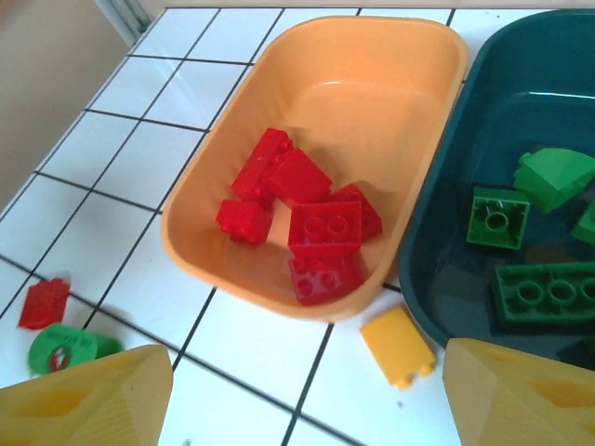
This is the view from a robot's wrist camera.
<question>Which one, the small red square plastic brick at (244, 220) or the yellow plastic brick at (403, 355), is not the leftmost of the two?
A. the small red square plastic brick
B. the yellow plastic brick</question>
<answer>B</answer>
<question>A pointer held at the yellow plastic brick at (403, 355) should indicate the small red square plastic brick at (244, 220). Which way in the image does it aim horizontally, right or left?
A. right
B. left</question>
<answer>B</answer>
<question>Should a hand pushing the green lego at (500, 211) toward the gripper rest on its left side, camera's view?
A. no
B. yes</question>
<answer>A</answer>
